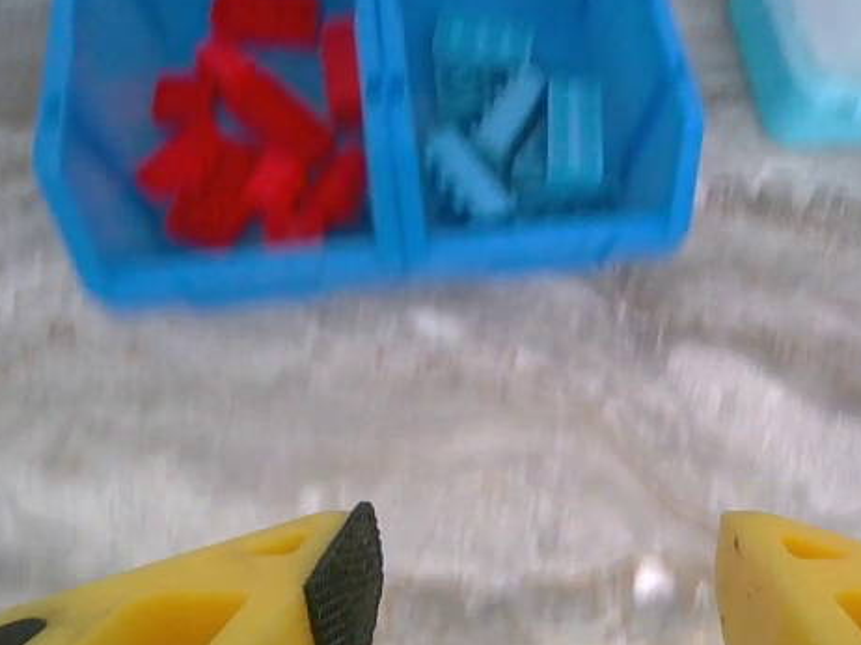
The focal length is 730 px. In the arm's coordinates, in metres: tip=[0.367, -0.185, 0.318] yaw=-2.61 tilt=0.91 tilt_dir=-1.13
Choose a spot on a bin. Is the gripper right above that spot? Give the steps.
Bin: pixel (384, 254)
Where the gripper would land: (472, 614)
Gap right in the picture ≈ -0.052 m
Gap up in the picture ≈ 0.163 m
Picture right, in the arm's axes = (cos(yaw), sin(yaw)) = (cos(-2.61), sin(-2.61)) = (-0.862, -0.507)
Picture up, in the arm's axes = (-sin(yaw), cos(yaw)) = (0.507, -0.862)
Move = gap right * picture right + gap up * picture up = -0.052 * (-0.862, -0.507) + 0.163 * (0.507, -0.862) = (0.127, -0.114) m
Goal = tip + move = (0.367, -0.185) + (0.127, -0.114) = (0.494, -0.299) m
Distance to move = sqrt(0.127^2 + (-0.114)^2) = 0.171 m
Lined up (within 0.02 m)? 0.171 >= 0.02, so no
